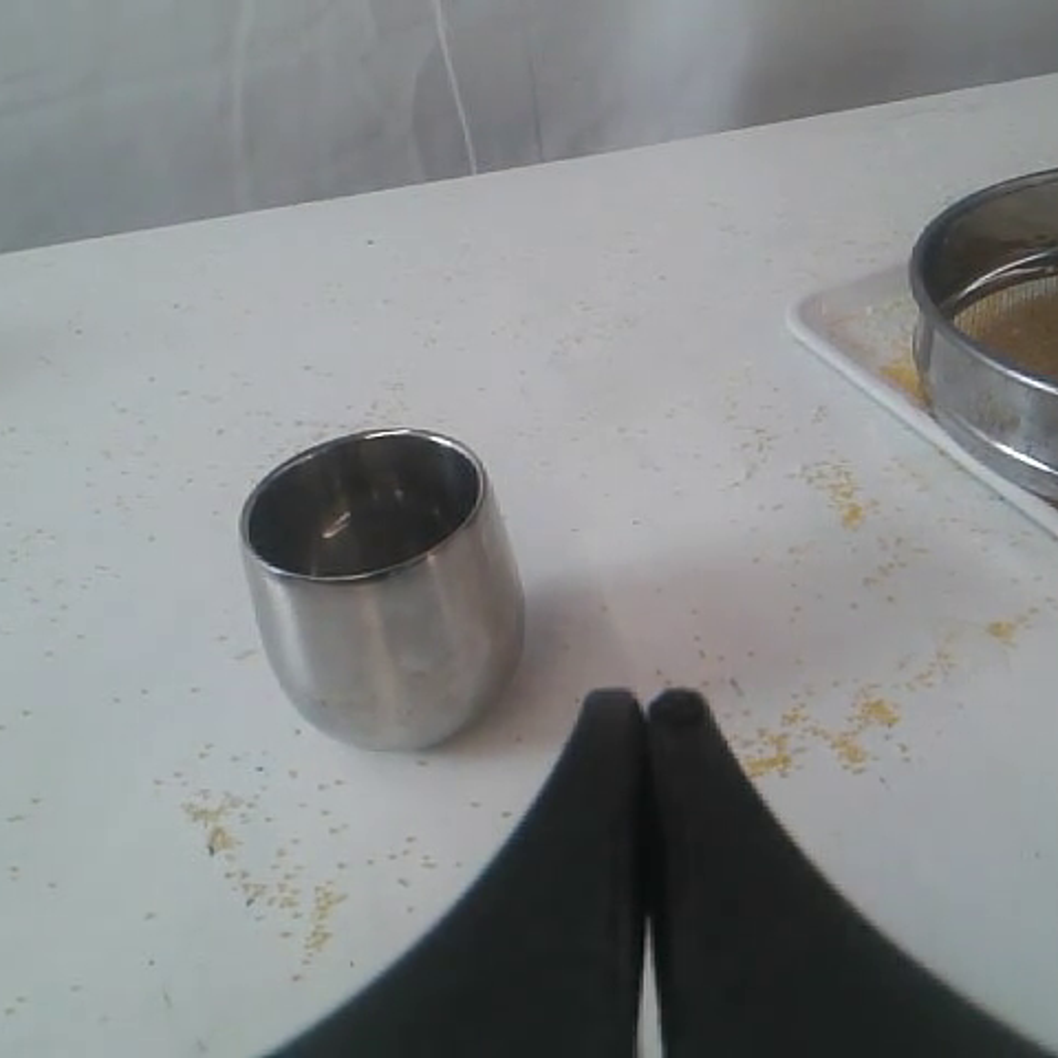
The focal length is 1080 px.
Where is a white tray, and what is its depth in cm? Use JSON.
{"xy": [856, 325], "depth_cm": 50.3}
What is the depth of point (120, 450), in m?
0.458
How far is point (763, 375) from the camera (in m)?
0.469
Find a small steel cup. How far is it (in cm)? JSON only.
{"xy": [364, 616], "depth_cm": 26.7}
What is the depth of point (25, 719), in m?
0.335
